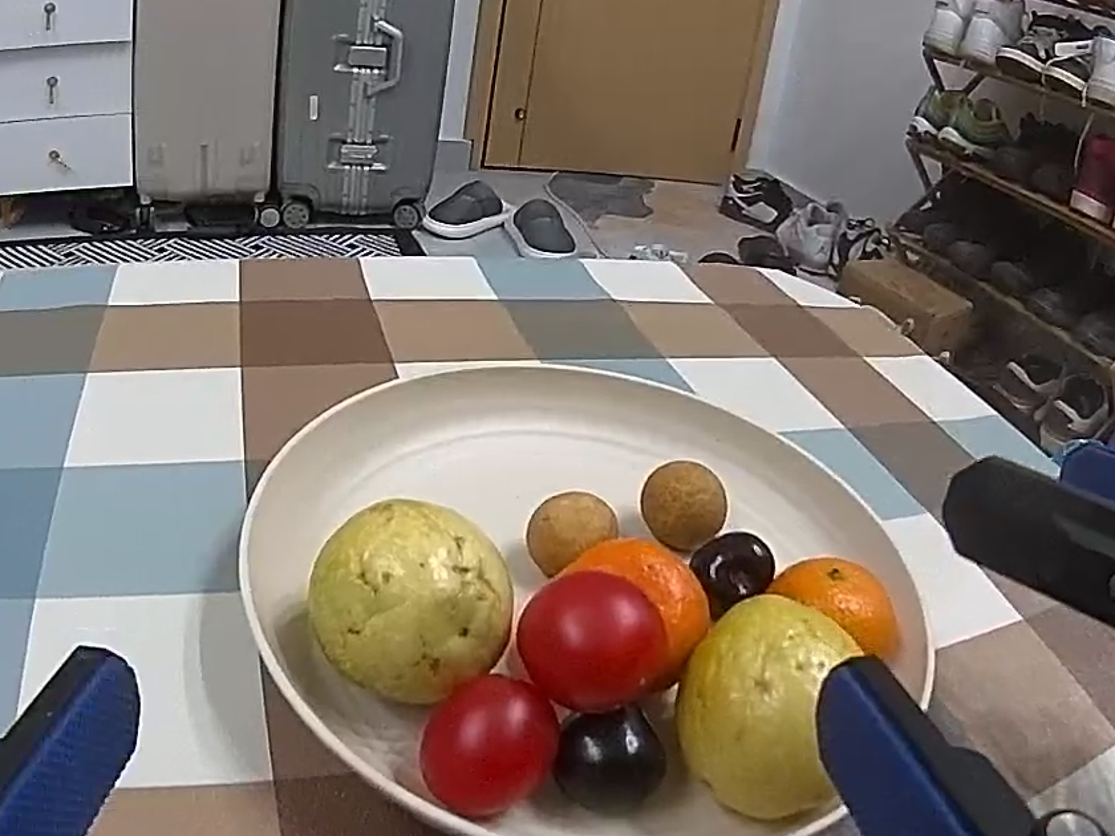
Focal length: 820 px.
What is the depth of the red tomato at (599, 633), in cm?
17.7
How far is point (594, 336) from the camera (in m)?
0.396
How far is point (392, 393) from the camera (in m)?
0.274
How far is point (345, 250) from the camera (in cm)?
161.8
